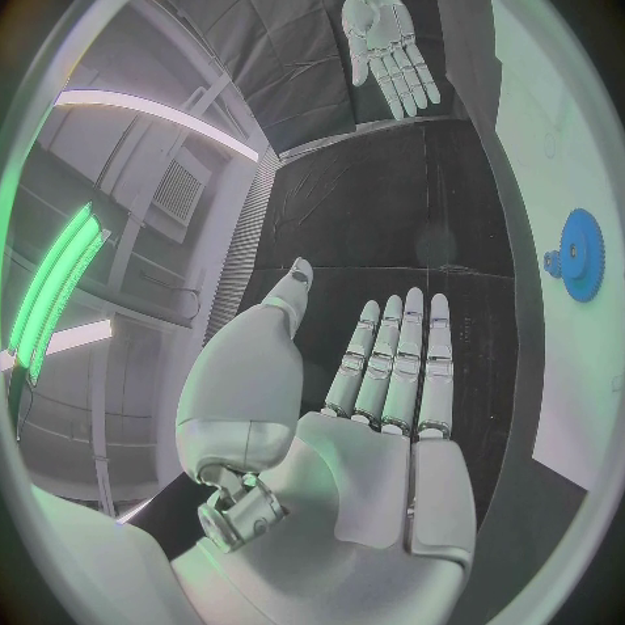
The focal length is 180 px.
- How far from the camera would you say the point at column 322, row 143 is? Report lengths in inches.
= 42.6
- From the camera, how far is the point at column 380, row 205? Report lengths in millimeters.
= 731
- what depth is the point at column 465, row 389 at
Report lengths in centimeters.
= 45.4
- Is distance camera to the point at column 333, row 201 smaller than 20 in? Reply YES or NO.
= NO.
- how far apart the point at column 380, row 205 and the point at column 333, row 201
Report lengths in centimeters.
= 27.1
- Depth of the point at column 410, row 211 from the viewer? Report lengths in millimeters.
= 645
